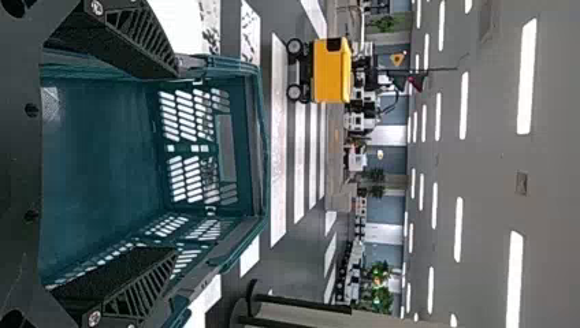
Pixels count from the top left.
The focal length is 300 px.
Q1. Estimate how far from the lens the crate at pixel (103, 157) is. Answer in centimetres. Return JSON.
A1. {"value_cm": 32.3}

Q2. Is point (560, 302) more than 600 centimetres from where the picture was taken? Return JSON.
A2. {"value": false}

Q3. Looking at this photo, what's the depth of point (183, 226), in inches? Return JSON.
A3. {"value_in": 14.7}

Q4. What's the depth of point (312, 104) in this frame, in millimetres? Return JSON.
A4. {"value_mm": 4922}

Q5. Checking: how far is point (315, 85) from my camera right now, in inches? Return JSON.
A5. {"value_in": 138.4}

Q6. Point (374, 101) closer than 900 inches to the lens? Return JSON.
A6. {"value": true}

